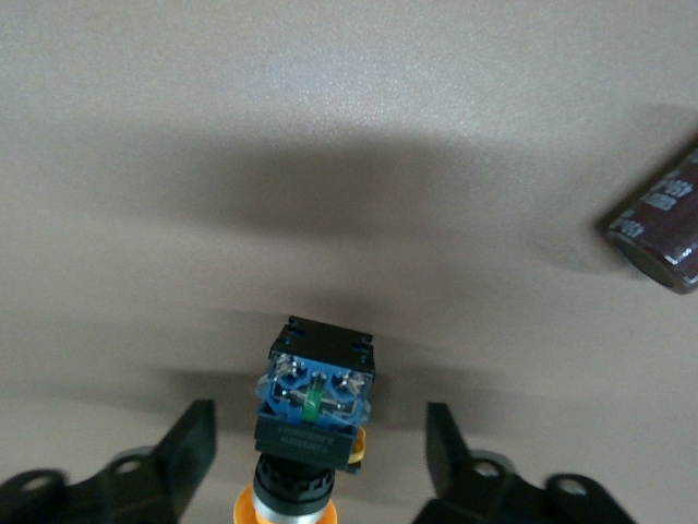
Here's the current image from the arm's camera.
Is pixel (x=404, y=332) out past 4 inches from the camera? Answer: Yes
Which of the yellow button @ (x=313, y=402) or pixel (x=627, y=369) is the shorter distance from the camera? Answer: The yellow button @ (x=313, y=402)
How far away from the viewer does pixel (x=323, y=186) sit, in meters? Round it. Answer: 0.14 meters
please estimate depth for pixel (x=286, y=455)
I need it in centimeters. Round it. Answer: 14 centimeters
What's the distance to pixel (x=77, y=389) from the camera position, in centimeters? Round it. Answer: 17 centimeters
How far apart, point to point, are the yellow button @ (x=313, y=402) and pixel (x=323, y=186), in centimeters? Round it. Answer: 7 centimeters
